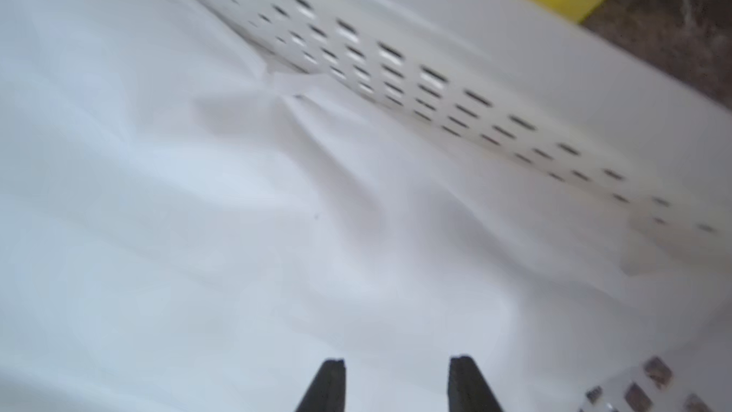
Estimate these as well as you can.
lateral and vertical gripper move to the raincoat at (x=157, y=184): left 10 centimetres, then up 2 centimetres
